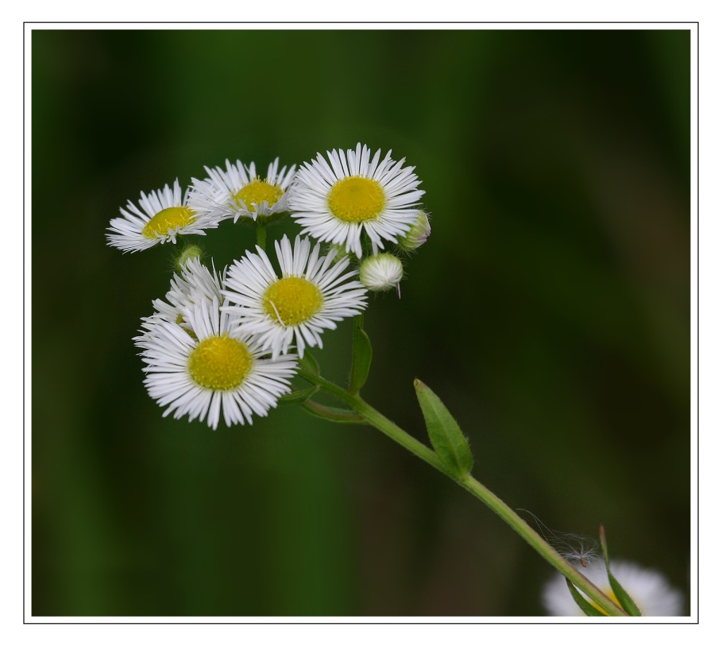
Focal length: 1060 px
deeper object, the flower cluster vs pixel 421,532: pixel 421,532
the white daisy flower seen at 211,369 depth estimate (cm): 11.2
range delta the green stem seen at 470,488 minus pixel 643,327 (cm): -5.8
